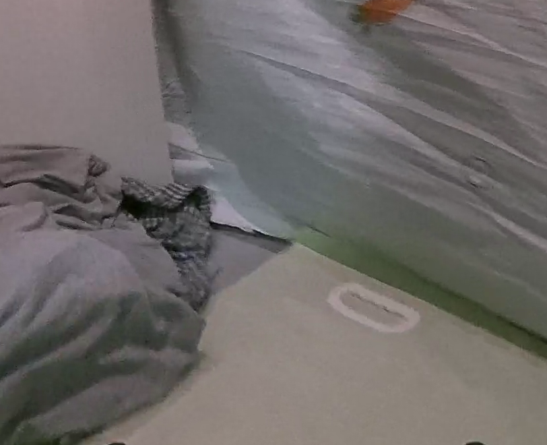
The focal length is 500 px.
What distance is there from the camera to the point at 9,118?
497 mm

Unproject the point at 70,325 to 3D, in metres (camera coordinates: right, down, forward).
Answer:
(-0.150, 0.070, 0.343)

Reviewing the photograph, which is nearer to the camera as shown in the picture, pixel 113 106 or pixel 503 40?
pixel 503 40

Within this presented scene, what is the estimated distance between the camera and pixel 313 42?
1.603 feet

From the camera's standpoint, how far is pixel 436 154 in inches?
17.46

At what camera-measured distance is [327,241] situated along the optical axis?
587mm

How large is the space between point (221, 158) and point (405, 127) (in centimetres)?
27.8

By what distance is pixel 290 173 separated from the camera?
1.894ft

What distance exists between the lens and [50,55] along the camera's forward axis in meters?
0.52

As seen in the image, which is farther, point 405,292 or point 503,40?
point 405,292

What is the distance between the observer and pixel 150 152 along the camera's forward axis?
2.105ft

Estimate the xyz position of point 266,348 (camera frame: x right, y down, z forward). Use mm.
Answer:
(-7, 111, 437)

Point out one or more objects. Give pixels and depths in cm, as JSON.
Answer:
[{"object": "pale upright panel", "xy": [6, 11], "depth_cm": 47.2}, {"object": "checked cloth", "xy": [182, 233], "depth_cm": 58.4}]

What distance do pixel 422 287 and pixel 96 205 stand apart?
36.2 cm

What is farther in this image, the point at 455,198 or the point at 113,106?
the point at 113,106

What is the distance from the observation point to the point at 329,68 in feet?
1.60

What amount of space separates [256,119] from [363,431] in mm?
364

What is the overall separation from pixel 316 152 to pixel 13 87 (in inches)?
13.59
